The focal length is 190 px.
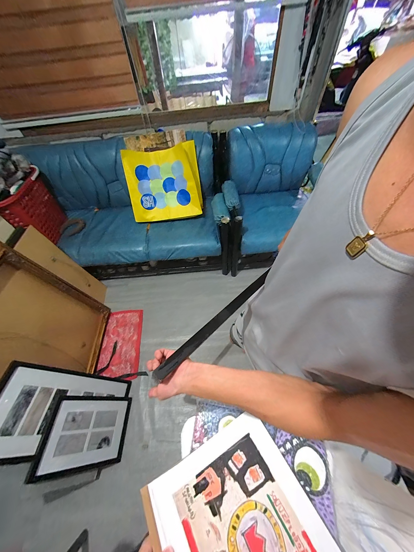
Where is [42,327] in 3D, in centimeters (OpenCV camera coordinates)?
(-90.3, 28.1, 102.8)

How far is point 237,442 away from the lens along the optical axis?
1.466 ft

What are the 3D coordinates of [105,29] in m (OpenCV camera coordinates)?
(-0.564, -1.364, 1.036)

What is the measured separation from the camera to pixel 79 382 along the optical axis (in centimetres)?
94.3

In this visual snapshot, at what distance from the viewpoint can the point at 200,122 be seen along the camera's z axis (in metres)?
1.41

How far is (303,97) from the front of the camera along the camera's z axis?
4.417ft

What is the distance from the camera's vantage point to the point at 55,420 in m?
0.83

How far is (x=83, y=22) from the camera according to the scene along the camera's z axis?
100.7 cm

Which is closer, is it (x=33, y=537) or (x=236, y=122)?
(x=33, y=537)

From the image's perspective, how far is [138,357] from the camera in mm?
1283

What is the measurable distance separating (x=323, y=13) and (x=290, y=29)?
0.557ft

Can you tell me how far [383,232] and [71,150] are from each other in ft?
6.03

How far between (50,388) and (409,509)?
116.6 centimetres

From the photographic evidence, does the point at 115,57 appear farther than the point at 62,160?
No

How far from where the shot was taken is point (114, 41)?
1.09m

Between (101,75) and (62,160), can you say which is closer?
(101,75)

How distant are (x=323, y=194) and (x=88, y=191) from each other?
1.83 m

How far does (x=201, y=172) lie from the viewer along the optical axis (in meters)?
1.41

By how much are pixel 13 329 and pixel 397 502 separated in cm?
134.9

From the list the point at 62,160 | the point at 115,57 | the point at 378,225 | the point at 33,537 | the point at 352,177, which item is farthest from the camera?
the point at 62,160

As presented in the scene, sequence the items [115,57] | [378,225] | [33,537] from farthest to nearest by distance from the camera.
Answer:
[115,57] → [33,537] → [378,225]

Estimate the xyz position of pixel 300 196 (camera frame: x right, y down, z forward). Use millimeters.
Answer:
(764, -655, 1538)

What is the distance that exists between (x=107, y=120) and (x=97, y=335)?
1.59 metres
